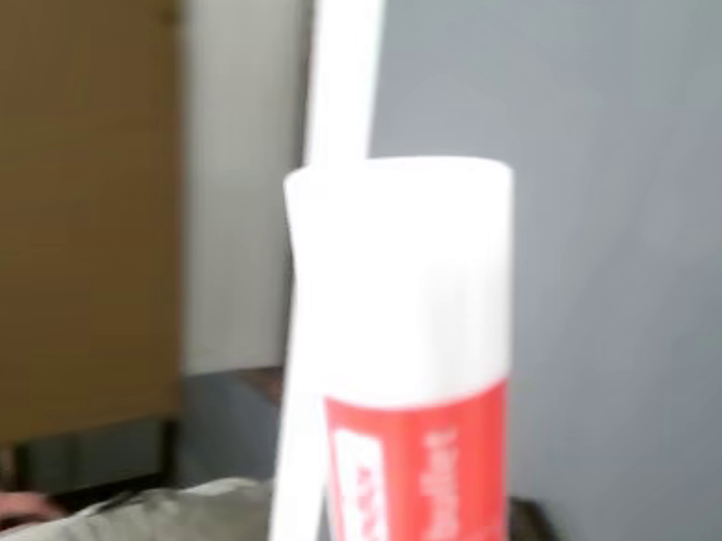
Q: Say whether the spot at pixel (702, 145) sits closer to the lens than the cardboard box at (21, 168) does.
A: yes
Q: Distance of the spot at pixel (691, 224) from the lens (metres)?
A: 0.206 metres
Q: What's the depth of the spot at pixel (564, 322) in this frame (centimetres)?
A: 25.3 centimetres
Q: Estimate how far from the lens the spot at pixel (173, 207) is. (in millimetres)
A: 689 millimetres
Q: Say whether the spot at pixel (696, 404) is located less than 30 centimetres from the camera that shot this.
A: yes
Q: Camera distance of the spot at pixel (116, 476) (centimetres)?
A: 256.4 centimetres
